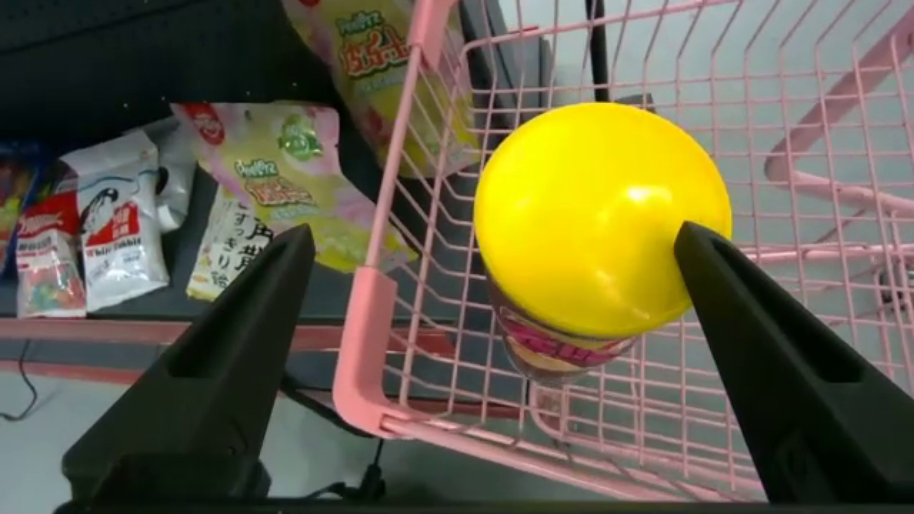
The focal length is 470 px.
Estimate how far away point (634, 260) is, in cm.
11.5
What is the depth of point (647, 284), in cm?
11.5
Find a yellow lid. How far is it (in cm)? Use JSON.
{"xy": [597, 177], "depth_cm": 11.8}
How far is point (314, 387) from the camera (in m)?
0.930
